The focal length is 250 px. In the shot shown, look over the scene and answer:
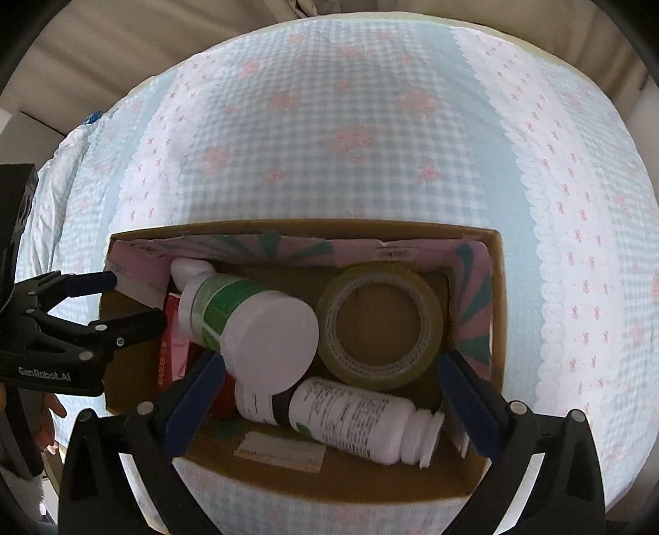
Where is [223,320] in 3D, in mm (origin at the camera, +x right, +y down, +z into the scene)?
(-64, 24, 143)

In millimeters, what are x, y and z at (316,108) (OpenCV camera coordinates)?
(-16, -205, 250)

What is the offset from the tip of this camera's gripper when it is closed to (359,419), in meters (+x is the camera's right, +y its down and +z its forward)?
(0.017, 0.050, 0.011)

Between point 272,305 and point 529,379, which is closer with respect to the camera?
point 272,305

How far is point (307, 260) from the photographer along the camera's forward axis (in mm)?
193

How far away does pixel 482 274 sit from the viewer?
5.14 inches

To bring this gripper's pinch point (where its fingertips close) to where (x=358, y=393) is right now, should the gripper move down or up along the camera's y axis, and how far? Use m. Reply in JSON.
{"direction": "down", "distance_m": 0.039}

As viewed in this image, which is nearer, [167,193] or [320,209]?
[320,209]

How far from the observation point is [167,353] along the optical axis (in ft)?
0.65

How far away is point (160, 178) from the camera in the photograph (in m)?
0.28

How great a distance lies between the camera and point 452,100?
223 mm

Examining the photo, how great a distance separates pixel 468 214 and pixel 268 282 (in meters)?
0.20

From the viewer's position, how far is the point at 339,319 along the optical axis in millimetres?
213

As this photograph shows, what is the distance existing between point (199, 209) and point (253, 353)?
201 mm

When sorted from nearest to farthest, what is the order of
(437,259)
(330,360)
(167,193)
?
(437,259)
(330,360)
(167,193)

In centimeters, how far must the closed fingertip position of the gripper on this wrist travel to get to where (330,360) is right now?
6.5

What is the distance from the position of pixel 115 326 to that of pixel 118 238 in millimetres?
108

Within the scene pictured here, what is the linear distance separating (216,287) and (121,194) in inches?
13.20

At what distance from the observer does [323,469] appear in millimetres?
136

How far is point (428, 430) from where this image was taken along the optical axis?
0.419 feet

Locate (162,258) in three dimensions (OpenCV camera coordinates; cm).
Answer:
(-17.1, -2.3, 21.7)

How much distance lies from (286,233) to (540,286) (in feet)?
0.78

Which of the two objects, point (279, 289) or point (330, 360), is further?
point (279, 289)

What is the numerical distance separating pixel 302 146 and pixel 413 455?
11.51 inches

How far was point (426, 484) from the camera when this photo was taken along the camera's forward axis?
0.11 meters

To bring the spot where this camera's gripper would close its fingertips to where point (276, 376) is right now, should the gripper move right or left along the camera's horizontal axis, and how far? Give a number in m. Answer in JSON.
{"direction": "left", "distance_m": 0.035}

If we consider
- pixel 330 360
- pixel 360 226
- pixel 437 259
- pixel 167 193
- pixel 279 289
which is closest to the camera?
pixel 360 226
